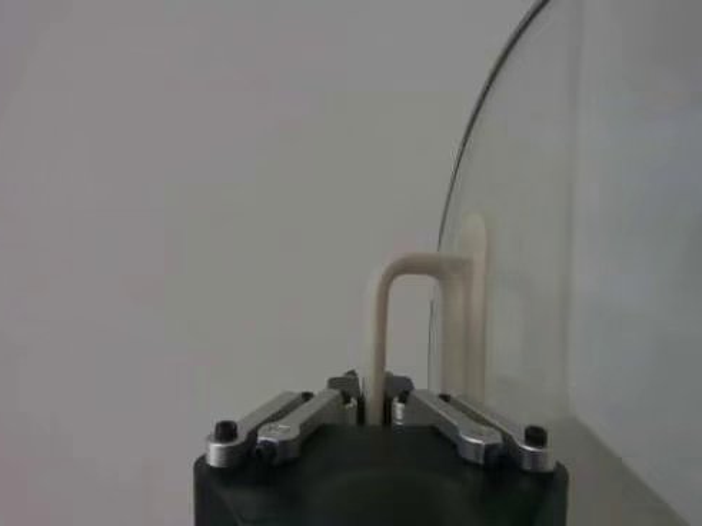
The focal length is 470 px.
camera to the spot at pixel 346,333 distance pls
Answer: 58.9 cm
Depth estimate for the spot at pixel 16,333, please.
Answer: 63.4 cm
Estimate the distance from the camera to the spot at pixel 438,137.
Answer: 55.3 cm
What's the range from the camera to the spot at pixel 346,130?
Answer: 56.1 cm
